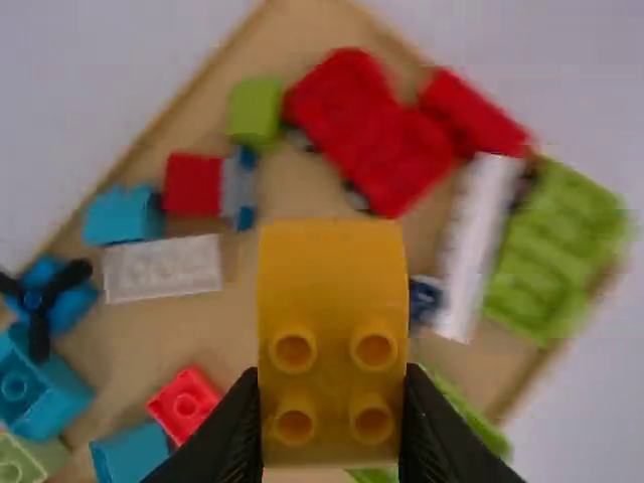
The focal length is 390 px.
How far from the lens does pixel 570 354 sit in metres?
0.234

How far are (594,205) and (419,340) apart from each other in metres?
0.119

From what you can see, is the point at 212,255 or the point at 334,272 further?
the point at 212,255

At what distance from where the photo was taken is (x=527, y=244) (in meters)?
0.207

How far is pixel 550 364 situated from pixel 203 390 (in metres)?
0.203

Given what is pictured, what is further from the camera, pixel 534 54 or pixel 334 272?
pixel 534 54

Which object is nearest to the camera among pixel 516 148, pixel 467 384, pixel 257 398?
pixel 257 398

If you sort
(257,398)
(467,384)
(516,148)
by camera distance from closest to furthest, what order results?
(257,398), (516,148), (467,384)

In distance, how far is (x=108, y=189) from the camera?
234mm

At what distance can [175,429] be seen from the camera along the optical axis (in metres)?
0.216

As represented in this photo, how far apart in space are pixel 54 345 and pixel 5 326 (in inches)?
1.17

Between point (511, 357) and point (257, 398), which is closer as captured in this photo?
point (257, 398)

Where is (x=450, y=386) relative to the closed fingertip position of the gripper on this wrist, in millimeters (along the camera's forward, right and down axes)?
(108, 61, 39)

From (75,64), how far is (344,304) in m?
0.257

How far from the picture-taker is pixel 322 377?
0.082 m

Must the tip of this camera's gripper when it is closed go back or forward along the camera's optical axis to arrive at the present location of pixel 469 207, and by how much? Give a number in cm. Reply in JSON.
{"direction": "forward", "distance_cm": 10.3}

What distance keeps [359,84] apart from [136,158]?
0.454 ft

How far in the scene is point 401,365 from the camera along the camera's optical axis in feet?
0.271

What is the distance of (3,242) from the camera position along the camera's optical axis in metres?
0.233

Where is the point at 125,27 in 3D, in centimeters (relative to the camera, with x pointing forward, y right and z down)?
(24.1, -12.7, -13.5)

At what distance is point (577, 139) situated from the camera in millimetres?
241

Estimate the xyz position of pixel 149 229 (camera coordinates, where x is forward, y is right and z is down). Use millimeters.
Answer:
(213, -99, -8)

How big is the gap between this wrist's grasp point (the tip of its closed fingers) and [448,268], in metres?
0.117

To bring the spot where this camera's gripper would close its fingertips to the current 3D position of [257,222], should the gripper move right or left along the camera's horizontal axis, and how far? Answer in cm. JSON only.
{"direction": "left", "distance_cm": 4.4}

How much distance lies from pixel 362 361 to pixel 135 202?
0.174 meters

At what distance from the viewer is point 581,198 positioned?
0.206 m

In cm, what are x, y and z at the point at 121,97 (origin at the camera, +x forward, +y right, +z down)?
(23.9, -12.8, -9.1)
